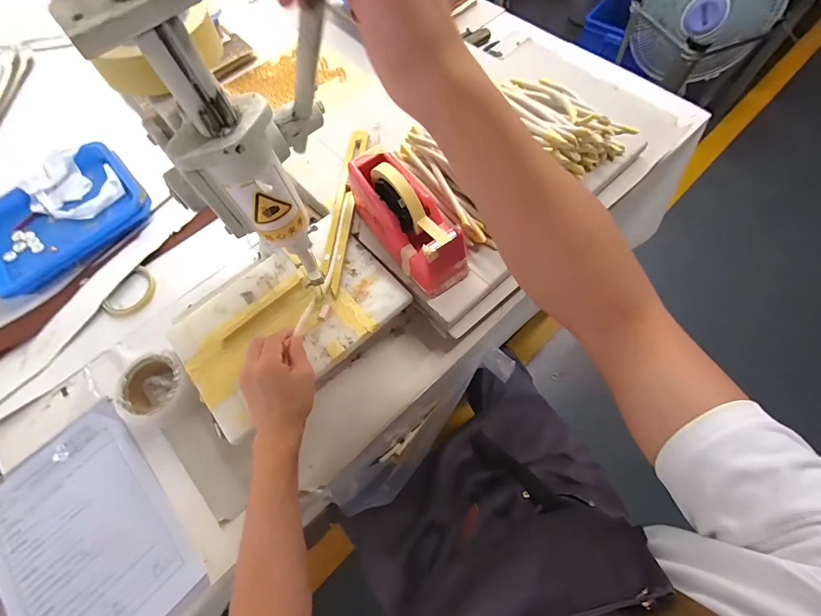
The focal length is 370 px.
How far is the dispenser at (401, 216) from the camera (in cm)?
50.7
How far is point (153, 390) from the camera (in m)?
0.511
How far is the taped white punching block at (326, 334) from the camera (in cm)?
52.2
